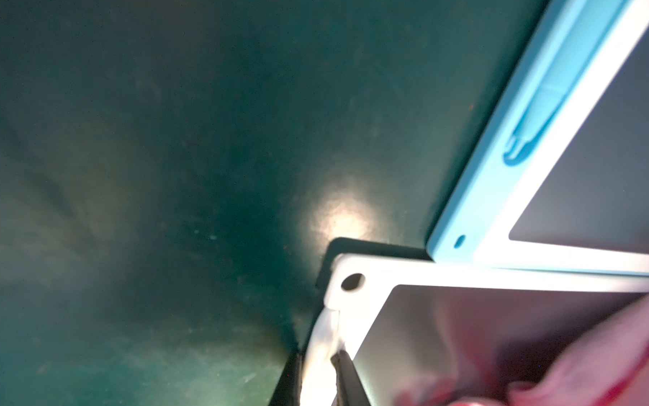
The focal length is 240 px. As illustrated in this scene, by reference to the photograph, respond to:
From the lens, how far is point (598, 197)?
0.278 ft

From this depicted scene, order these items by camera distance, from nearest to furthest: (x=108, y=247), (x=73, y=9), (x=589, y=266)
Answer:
(x=73, y=9) < (x=108, y=247) < (x=589, y=266)

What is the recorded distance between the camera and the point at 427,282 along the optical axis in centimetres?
8.7

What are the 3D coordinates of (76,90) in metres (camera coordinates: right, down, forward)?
(-0.044, -0.018, 0.042)

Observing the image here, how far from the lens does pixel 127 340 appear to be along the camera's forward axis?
73 millimetres

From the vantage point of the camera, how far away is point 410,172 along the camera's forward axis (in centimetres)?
6.5

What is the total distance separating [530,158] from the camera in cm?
6.8

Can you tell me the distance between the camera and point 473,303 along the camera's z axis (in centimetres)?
10.1

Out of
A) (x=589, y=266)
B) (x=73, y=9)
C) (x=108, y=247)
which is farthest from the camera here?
(x=589, y=266)

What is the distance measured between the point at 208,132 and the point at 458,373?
159mm

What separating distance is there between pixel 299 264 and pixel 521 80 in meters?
0.071

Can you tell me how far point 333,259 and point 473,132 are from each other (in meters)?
0.051

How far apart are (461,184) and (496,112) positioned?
0.019 meters

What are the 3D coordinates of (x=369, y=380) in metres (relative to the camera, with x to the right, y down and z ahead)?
(0.020, 0.075, 0.109)

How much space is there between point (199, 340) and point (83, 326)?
1.23 inches

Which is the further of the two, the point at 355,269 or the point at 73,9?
the point at 355,269

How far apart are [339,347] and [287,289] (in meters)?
0.032

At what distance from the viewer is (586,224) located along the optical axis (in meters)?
0.091

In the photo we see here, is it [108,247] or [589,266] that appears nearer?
[108,247]

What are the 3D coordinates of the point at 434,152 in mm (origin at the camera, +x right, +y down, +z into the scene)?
(29, -12, 63)

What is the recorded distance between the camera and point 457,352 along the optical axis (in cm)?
11.8

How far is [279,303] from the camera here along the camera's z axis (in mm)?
80

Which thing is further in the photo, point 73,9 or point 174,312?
point 174,312
